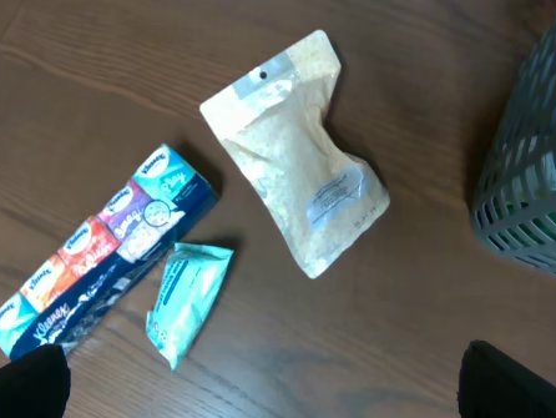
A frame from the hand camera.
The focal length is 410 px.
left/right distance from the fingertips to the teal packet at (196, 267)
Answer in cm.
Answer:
Should be 3.6 cm left.
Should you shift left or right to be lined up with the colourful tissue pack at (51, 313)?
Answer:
Should be left.
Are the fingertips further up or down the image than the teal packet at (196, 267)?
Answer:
The fingertips are further down in the image.
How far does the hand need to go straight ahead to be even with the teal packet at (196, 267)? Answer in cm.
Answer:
It's 26.5 cm.
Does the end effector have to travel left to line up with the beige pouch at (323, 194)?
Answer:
no
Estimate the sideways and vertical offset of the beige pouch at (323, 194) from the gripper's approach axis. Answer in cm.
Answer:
Move the gripper 8.8 cm right and 7.5 cm down.
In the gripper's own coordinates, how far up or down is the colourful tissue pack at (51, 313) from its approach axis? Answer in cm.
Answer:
Shift 18.3 cm down.
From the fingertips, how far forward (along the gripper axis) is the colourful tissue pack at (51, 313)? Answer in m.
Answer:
Something like 0.250 m.
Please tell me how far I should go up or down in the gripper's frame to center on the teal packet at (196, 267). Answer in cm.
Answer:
Move the gripper 13.9 cm down.
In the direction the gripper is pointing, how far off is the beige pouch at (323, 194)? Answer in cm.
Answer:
29.9 cm ahead.
